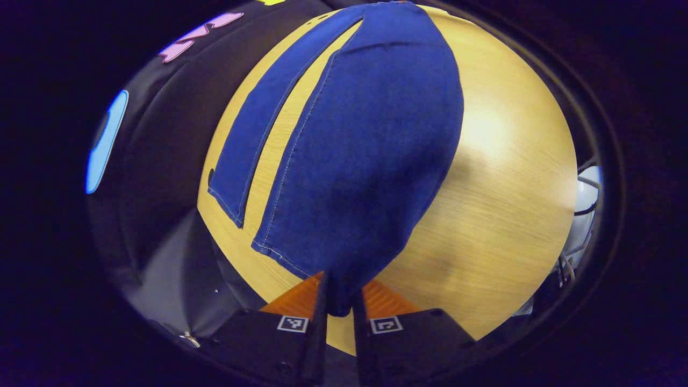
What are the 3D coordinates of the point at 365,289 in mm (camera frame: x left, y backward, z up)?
(-16, -106, -76)

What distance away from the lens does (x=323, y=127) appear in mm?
176

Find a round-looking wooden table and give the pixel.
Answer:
(505, 204)

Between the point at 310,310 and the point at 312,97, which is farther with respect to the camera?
the point at 312,97

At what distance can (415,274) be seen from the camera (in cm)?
12.4

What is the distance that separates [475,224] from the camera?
104 millimetres

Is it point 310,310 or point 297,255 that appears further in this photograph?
point 297,255

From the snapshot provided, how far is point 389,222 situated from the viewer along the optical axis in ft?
0.442

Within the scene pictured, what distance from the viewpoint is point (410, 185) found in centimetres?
12.9

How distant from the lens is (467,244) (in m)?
0.105

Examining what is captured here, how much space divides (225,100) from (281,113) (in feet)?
1.243

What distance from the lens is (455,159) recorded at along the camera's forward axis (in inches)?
4.51

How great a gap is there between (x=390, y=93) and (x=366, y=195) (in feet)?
0.387

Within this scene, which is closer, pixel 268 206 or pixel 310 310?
pixel 310 310

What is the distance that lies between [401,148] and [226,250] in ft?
1.239

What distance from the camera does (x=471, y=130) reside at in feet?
0.346

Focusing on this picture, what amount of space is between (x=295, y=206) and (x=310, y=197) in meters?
0.025

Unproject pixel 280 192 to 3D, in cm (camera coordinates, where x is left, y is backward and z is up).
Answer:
(7.7, -20.2, 0.6)
